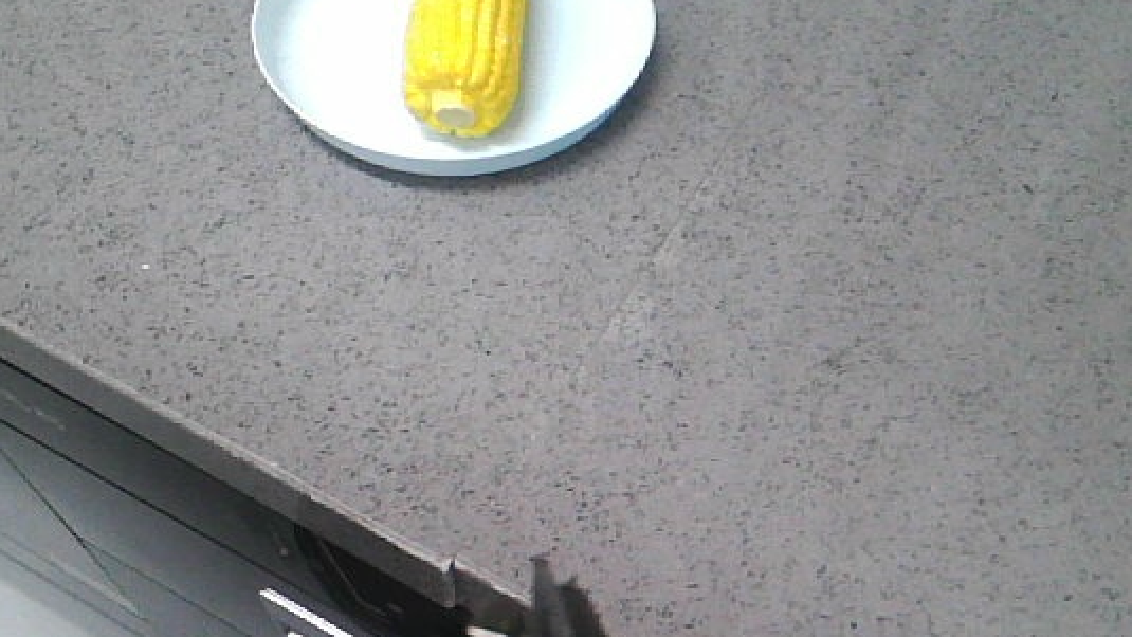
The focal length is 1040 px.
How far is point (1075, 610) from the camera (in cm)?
35.2
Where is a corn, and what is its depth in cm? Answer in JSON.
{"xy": [466, 17], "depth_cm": 43.8}
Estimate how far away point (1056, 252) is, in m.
0.434
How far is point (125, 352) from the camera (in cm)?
40.3
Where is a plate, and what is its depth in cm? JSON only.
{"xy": [331, 30], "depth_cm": 49.7}
